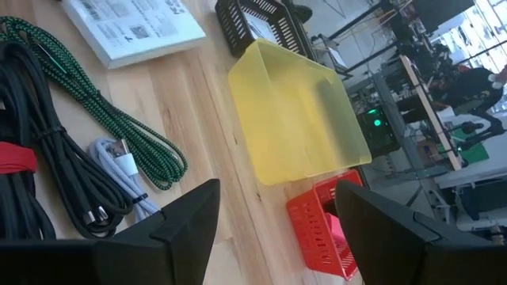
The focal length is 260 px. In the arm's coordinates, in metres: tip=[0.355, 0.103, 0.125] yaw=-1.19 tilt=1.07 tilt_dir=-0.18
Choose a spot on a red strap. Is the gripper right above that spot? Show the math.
Red strap: at (18, 161)
Spot straight below the gripper: (135, 227)
Offset right in the picture ~ -0.084 m
Offset up in the picture ~ 0.023 m
Picture right, in the arm's axes = (cos(yaw), sin(yaw)) = (cos(-1.19), sin(-1.19)) = (0.372, -0.928)
Picture up, in the arm's axes = (-sin(yaw), cos(yaw)) = (0.928, 0.372)
Move = offset right * picture right + offset up * picture up = -0.084 * (0.372, -0.928) + 0.023 * (0.928, 0.372) = (-0.010, 0.087) m
Target = tip + move = (0.355, 0.103) + (-0.010, 0.087) = (0.345, 0.190) m
Distance to move = sqrt((-0.010)**2 + 0.087**2) = 0.088 m
Lined up (within 0.02 m)? 0.088 >= 0.02, so no
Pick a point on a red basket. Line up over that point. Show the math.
Red basket: at (328, 256)
Spot straight below the gripper: (135, 227)
Offset right in the picture ~ 0.212 m
Offset up in the picture ~ -0.013 m
Picture right, in the arm's axes = (cos(yaw), sin(yaw)) = (cos(-1.19), sin(-1.19)) = (0.372, -0.928)
Picture up, in the arm's axes = (-sin(yaw), cos(yaw)) = (0.928, 0.372)
Move = offset right * picture right + offset up * picture up = 0.212 * (0.372, -0.928) + (-0.013) * (0.928, 0.372) = (0.067, -0.202) m
Target = tip + move = (0.355, 0.103) + (0.067, -0.202) = (0.422, -0.099) m
Distance to move = sqrt(0.067**2 + (-0.202)**2) = 0.213 m
Lined up before the move (within 0.02 m)? 0.213 >= 0.02, so no
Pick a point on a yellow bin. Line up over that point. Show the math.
Yellow bin: at (299, 125)
Spot straight below the gripper: (135, 227)
Offset right in the picture ~ 0.251 m
Offset up in the picture ~ 0.207 m
Picture right, in the arm's axes = (cos(yaw), sin(yaw)) = (cos(-1.19), sin(-1.19)) = (0.372, -0.928)
Picture up, in the arm's axes = (-sin(yaw), cos(yaw)) = (0.928, 0.372)
Move = offset right * picture right + offset up * picture up = 0.251 * (0.372, -0.928) + 0.207 * (0.928, 0.372) = (0.285, -0.156) m
Target = tip + move = (0.355, 0.103) + (0.285, -0.156) = (0.640, -0.053) m
Distance to move = sqrt(0.285**2 + (-0.156)**2) = 0.325 m
Lined up before the move (within 0.02 m)? 0.325 >= 0.02, so no
